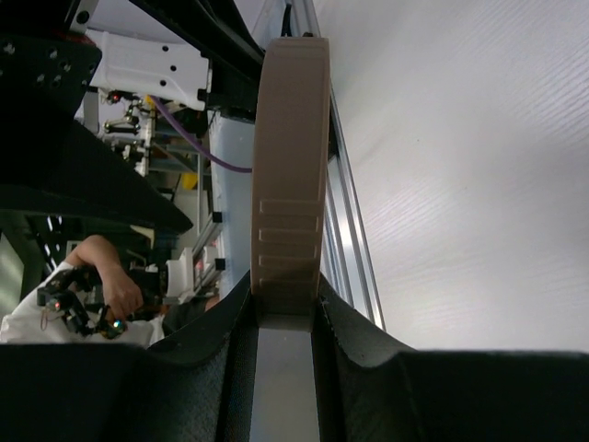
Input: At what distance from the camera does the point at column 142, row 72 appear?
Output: 385 mm
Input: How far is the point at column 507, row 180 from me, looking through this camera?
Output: 242 mm
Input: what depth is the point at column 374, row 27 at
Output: 381 mm
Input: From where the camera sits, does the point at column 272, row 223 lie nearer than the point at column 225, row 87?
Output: yes
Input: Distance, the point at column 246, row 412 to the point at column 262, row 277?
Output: 37 mm
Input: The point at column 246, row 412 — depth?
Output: 100 mm
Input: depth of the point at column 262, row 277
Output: 108 mm
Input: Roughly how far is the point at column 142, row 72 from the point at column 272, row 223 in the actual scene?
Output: 365 mm
